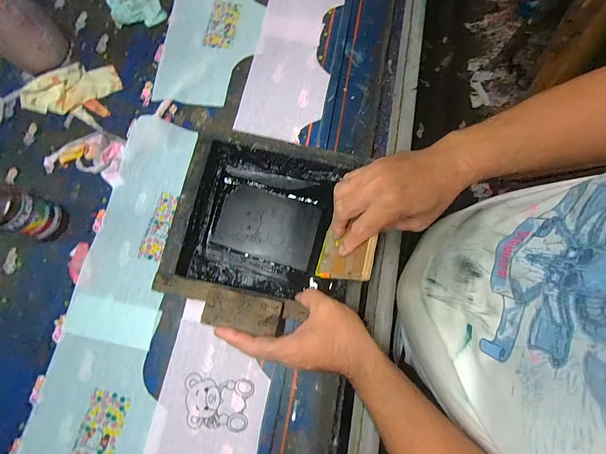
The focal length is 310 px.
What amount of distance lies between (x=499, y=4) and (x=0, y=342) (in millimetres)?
2568

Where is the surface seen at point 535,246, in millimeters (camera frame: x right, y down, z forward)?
(204, 17, 273)

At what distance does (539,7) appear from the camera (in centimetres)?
139.4

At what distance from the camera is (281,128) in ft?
1.670

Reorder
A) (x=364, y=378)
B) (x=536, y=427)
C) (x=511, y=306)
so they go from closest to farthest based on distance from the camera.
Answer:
(x=536, y=427) < (x=511, y=306) < (x=364, y=378)

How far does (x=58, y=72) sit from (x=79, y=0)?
178mm

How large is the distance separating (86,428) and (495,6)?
2.563 meters

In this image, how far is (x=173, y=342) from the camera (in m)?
0.429

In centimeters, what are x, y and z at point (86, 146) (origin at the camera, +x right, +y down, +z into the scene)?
(-33.3, -12.3, 48.2)

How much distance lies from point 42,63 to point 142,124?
8.34 inches

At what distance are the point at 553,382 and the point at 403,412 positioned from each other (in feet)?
0.493

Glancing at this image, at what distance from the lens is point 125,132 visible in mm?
492

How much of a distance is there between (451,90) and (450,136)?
65.87 inches

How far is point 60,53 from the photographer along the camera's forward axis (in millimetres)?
509

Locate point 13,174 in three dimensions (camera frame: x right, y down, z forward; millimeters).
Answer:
(-443, -81, 481)

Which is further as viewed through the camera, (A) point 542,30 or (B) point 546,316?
(A) point 542,30

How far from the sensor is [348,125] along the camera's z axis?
20.35 inches

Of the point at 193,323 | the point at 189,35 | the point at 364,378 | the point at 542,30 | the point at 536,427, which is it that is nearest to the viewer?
the point at 536,427

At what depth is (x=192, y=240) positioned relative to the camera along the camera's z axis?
443 mm

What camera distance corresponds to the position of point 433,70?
176.9 centimetres

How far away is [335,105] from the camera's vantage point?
52.1 centimetres

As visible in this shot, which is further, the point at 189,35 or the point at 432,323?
the point at 189,35
